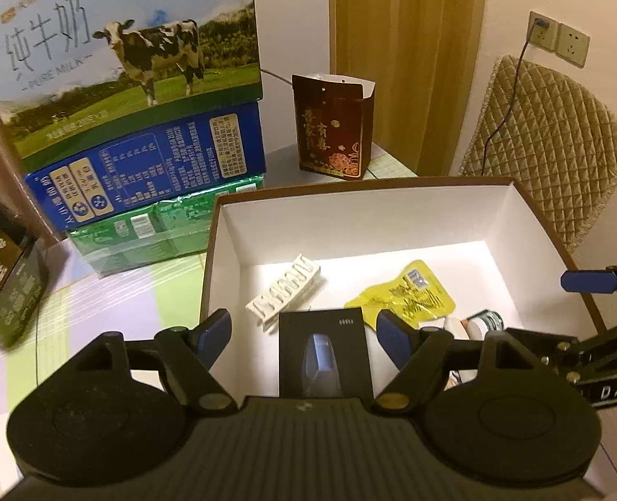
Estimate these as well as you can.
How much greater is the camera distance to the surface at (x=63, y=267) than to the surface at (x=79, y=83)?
about 0.197 meters
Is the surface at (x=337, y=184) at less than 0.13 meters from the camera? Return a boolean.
false
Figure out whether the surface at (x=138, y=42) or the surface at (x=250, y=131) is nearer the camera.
the surface at (x=138, y=42)
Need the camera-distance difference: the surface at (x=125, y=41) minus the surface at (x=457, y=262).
about -0.196 meters
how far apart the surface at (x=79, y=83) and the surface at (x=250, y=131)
about 0.184 meters
